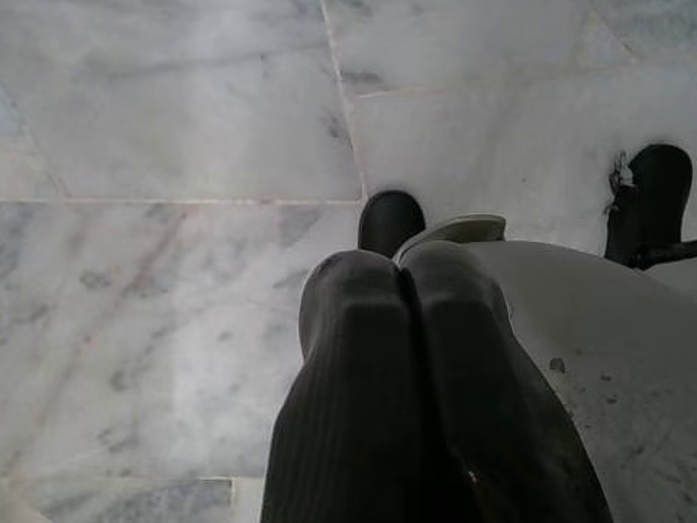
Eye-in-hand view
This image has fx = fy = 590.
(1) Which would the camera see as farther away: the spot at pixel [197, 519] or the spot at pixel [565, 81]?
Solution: The spot at pixel [197, 519] is further away.
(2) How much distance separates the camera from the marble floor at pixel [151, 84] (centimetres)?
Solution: It's 57.4 centimetres away.
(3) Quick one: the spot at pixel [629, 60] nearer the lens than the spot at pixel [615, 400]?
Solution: nope
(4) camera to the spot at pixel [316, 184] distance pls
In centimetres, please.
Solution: It's roughly 59.9 centimetres from the lens.
